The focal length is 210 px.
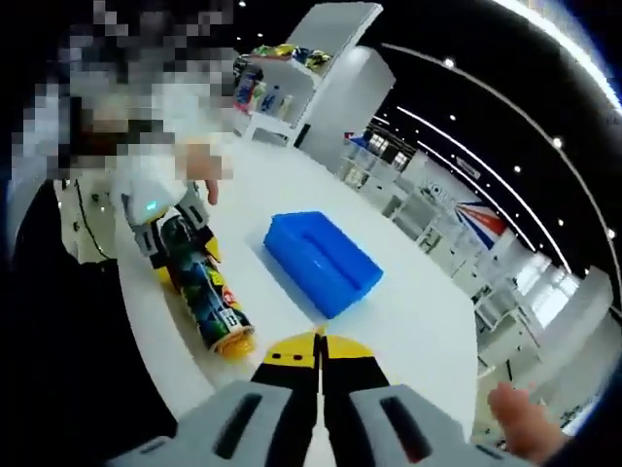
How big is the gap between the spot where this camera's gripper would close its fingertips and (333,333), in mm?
250

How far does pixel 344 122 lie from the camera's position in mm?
2863

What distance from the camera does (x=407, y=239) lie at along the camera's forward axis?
106.8 cm

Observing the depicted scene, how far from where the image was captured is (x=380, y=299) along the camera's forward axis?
0.50 metres

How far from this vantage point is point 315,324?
33.9 centimetres

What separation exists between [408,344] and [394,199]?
223.7 centimetres

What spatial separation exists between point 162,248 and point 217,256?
85 millimetres

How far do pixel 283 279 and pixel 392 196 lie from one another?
2317 millimetres

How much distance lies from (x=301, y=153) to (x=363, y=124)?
2.45 m

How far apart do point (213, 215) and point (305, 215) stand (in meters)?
0.22

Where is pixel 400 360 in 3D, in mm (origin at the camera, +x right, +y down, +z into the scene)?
(169, 269, 356)

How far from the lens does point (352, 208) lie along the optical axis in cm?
96.1

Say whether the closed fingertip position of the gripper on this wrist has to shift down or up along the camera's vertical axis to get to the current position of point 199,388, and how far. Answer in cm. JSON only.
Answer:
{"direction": "down", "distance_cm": 12.7}

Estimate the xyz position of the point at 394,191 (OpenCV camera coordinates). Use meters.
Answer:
(0.943, -0.565, 2.522)

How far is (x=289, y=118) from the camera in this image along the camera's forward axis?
1.20 metres

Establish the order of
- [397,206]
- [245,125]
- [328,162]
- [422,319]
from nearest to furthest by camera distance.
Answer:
[422,319], [245,125], [397,206], [328,162]

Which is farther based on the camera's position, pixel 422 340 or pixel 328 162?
pixel 328 162

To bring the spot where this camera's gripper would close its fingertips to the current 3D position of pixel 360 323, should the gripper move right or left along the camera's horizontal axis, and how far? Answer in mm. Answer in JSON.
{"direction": "right", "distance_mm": 68}

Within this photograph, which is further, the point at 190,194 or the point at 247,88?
the point at 247,88

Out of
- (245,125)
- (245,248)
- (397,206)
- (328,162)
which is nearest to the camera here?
(245,248)

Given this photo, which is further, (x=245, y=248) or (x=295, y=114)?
(x=295, y=114)

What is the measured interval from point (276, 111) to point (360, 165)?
1725 millimetres

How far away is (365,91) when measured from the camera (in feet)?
8.79

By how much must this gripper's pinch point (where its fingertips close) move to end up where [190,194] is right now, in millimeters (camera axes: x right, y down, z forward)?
(-172, -105, 82)

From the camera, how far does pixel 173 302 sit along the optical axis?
22.6 centimetres

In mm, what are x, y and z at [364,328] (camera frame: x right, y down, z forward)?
(90, 196, 390)

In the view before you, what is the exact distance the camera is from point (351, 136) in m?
2.72
